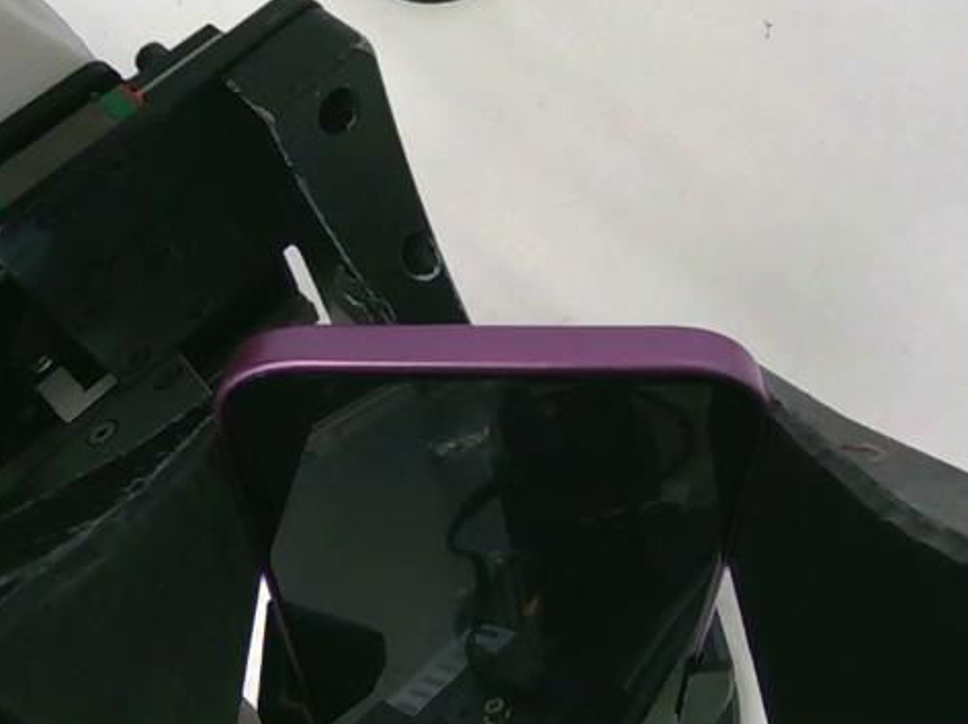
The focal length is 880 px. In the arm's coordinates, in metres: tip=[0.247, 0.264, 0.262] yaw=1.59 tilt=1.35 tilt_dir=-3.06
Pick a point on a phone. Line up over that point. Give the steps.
Phone: pixel (494, 471)
Where the gripper would land: (629, 542)
Offset right in the picture ~ 0.009 m, after correcting for the viewing angle (in raw pixels, the point is left of the landing spot)
Offset up in the picture ~ -0.024 m, after correcting for the viewing angle (in raw pixels, the point is above the landing spot)
Picture right, in the arm's axes = (cos(yaw), sin(yaw)) = (cos(1.59), sin(1.59)) = (-0.019, 1.000)
Picture up, in the arm's axes = (-sin(yaw), cos(yaw)) = (-1.000, -0.019)
Move = offset right * picture right + offset up * picture up = 0.009 * (-0.019, 1.000) + (-0.024) * (-1.000, -0.019) = (0.024, 0.009) m
Goal = tip + move = (0.247, 0.264) + (0.024, 0.009) = (0.271, 0.273) m
Distance to move = sqrt(0.024**2 + 0.009**2) = 0.026 m
Lined up before moving (within 0.02 m)? 0.026 >= 0.02, so no
